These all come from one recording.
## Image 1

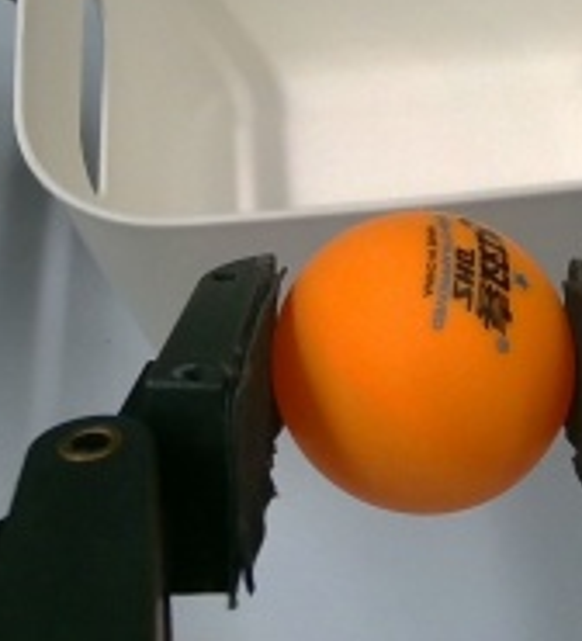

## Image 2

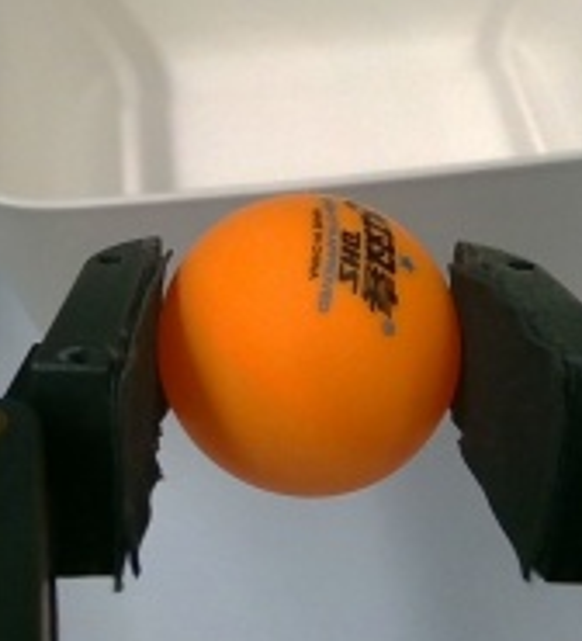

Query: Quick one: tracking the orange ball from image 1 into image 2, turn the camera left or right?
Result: left
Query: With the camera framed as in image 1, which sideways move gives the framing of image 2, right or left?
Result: right
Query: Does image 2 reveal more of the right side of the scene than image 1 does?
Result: yes
